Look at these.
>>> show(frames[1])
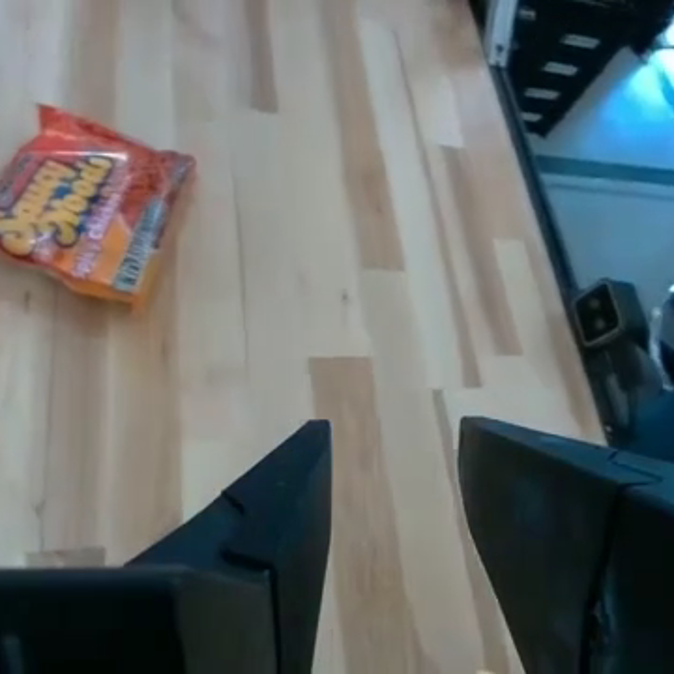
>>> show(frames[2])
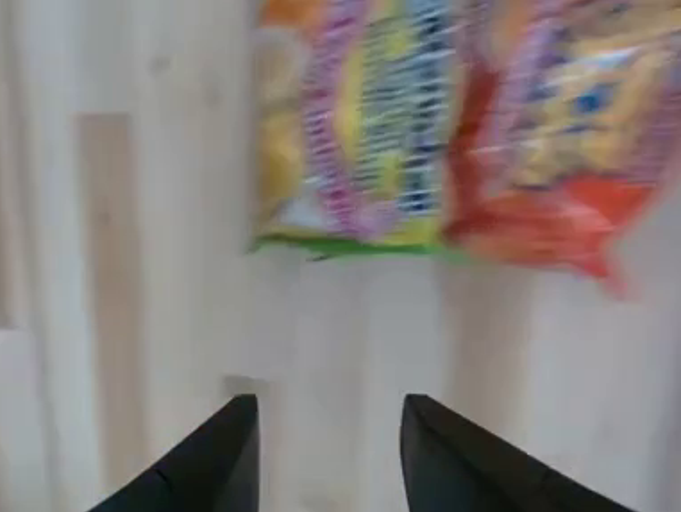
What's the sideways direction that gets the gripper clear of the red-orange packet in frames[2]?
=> left
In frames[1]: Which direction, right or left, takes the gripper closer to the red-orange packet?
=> left
